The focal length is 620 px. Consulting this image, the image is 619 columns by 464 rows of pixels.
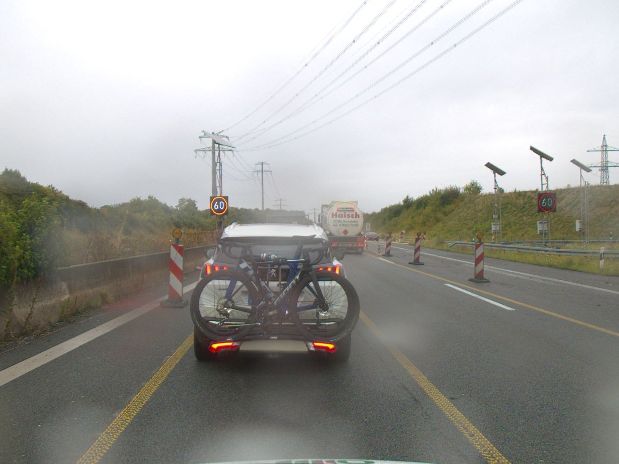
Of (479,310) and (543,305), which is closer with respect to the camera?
(479,310)

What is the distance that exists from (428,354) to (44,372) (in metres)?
4.50

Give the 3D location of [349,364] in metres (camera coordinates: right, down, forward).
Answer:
(0.38, 1.20, 5.94)

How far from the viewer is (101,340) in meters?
8.48

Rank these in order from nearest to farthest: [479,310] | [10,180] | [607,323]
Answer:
1. [607,323]
2. [479,310]
3. [10,180]

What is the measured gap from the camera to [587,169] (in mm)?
46116

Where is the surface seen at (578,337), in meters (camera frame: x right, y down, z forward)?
(3.92, 1.47, 9.25)

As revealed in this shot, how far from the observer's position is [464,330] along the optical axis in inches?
388

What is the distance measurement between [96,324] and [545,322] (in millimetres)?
7407

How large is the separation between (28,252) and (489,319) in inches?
296

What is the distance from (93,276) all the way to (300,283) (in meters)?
7.39

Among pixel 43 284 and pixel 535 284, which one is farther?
pixel 535 284

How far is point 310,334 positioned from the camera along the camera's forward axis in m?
6.06

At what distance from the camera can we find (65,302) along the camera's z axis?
1014 cm

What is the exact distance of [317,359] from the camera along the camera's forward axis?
5937 millimetres

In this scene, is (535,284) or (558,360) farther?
(535,284)

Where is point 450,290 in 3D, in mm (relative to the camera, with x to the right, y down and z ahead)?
(3624, 1437, 16142)

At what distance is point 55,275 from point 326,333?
221 inches

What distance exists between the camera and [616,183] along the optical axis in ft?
224

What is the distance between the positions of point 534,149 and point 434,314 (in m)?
29.7

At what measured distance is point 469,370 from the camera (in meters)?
6.82

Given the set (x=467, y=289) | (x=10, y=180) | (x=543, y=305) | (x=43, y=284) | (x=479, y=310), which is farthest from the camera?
(x=10, y=180)

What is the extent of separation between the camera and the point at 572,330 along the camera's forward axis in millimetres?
9957
